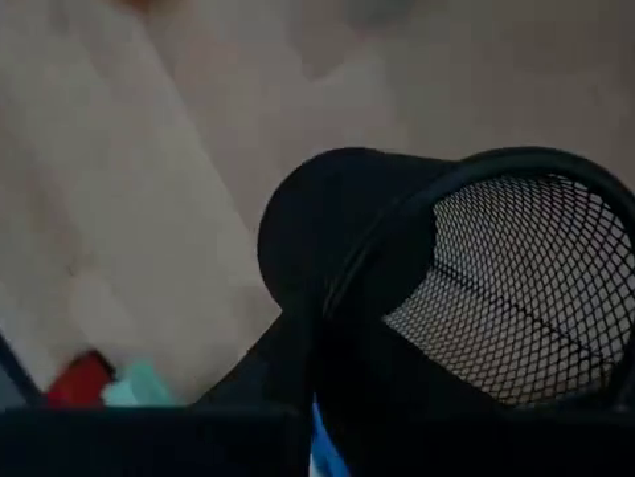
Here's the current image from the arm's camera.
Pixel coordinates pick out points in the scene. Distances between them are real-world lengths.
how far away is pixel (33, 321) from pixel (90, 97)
19 centimetres
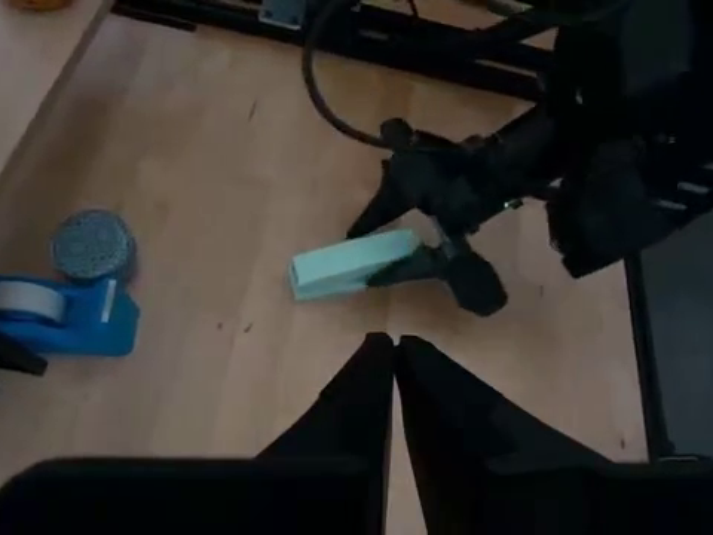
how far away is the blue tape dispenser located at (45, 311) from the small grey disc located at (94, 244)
7 centimetres
